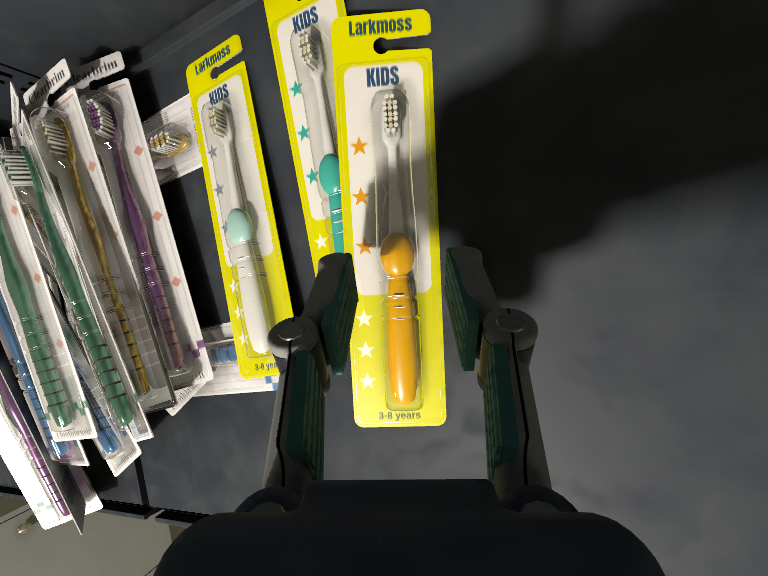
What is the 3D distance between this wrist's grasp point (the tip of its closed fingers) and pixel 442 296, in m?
0.054

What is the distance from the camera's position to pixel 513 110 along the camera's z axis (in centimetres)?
16.3

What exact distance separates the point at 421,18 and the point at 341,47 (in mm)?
42

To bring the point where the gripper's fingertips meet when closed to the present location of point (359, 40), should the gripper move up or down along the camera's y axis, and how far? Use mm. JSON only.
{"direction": "up", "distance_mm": 128}

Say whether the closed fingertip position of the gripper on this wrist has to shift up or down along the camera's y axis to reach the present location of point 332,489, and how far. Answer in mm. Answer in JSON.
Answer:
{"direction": "down", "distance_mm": 31}

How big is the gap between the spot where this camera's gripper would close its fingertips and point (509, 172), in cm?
8.4

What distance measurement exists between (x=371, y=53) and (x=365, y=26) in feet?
0.044

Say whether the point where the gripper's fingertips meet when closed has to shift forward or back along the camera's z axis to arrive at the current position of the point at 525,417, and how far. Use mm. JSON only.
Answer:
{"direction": "back", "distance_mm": 60}

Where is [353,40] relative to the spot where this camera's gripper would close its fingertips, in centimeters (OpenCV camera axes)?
(-2.2, -12.8, 4.0)

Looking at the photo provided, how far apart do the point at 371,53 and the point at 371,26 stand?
0.042 ft

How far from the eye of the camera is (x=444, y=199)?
17.9 centimetres

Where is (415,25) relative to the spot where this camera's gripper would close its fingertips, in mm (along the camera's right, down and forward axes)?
(9, -134, 38)

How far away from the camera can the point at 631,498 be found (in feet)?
0.520

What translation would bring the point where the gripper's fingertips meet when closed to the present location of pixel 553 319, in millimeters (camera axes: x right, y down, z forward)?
(74, 12, 28)

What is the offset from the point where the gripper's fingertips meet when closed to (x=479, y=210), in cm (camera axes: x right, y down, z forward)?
(4.1, -4.1, 3.7)

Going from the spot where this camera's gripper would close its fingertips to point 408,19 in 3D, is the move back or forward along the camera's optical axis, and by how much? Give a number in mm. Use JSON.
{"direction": "forward", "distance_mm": 38}

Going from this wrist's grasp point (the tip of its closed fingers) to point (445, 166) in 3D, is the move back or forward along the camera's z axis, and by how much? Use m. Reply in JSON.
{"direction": "forward", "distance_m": 0.041}

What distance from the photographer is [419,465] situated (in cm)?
19.7

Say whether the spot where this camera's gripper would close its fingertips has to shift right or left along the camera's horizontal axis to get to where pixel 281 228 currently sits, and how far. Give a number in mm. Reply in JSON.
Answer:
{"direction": "left", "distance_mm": 71}

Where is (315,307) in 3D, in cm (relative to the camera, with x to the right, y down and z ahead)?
(-2.2, 0.6, 11.3)
